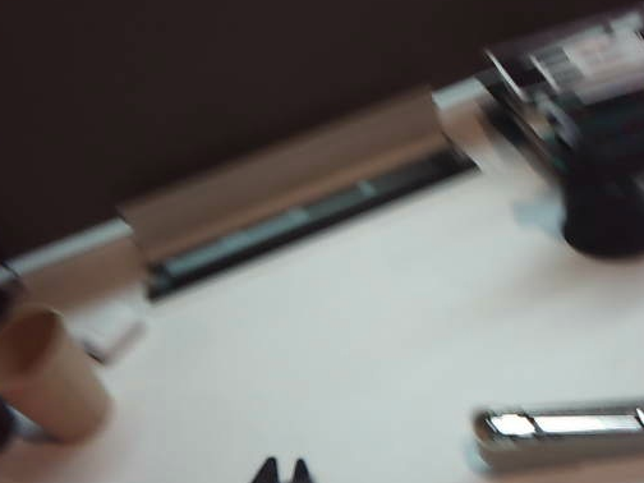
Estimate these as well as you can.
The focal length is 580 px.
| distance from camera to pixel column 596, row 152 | 0.425m |
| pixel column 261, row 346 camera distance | 0.500m |
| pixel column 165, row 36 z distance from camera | 0.561m |
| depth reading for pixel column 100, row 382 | 0.491m |
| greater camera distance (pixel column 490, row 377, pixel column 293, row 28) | pixel column 293, row 28 |
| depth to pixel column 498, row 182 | 0.578m |
